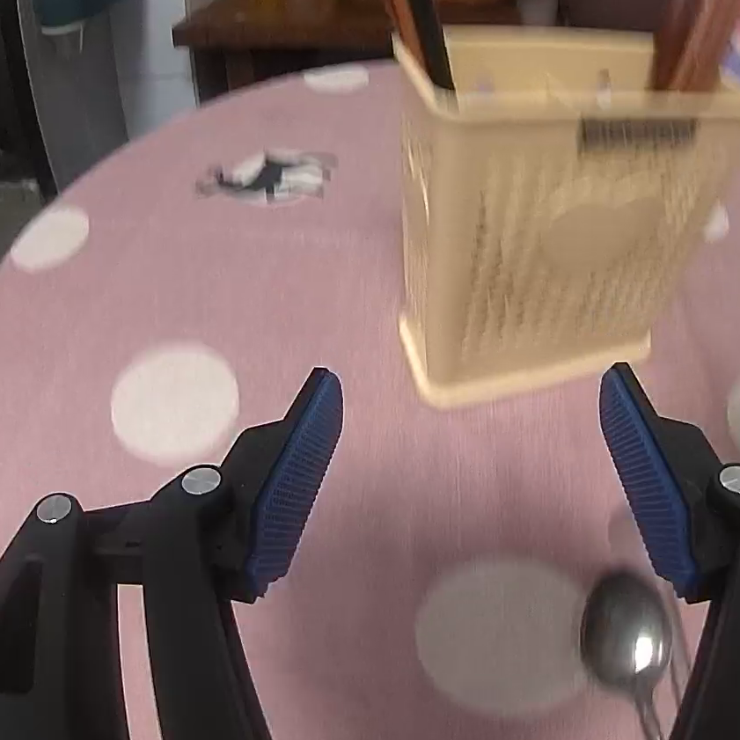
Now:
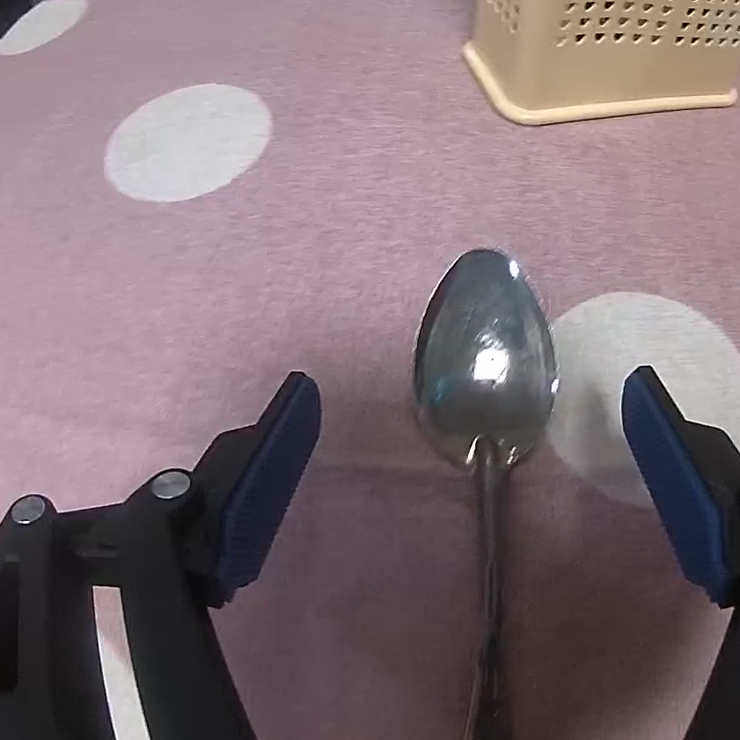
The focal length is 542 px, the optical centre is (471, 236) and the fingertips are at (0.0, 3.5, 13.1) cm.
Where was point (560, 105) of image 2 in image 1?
[473, 382]
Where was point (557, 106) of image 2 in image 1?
[470, 384]
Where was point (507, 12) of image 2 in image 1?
[421, 315]
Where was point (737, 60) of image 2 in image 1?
[645, 321]
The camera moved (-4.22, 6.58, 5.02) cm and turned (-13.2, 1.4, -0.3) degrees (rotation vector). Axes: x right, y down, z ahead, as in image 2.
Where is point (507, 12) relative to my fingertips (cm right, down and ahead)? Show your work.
Same point in image 1: (421, 315)
Lens distortion: too large to triangulate
Estimated depth: about 19.5 cm
Right of the camera: about 1.4 cm
Down from the camera: about -8.6 cm
Offset = (right, down, depth) - fingertips = (1.4, -8.6, 19.5) - (0.0, 3.5, 13.1) = (1.4, -12.1, 6.4) cm
Between the fingers? no
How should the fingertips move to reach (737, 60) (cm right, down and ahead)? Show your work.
Same point in image 1: (645, 321)
Lens distortion: too large to triangulate
Estimated depth: about 22.5 cm
Right of the camera: about 12.7 cm
Down from the camera: about -8.4 cm
Offset = (right, down, depth) - fingertips = (12.7, -8.4, 22.5) - (0.0, 3.5, 13.1) = (12.7, -11.9, 9.4) cm
Between the fingers? no
